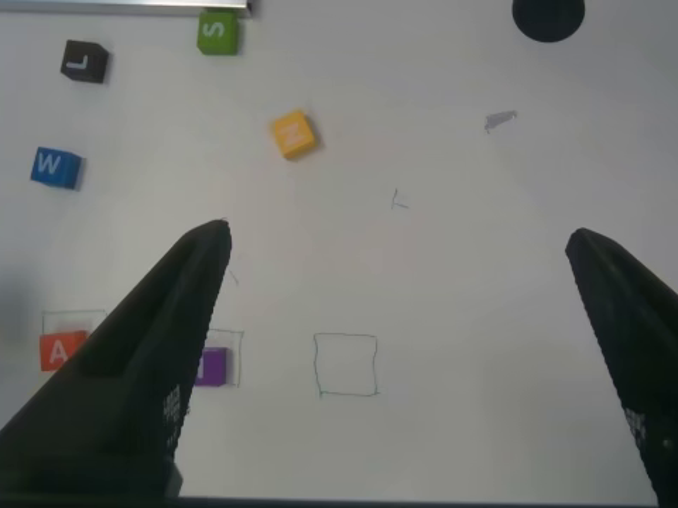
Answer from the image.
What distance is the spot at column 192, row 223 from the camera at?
39.0cm
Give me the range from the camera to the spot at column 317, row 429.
36.1cm
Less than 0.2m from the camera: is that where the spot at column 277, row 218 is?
no
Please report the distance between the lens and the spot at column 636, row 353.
8.9cm
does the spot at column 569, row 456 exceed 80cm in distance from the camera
no
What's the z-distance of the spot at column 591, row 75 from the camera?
36.4cm
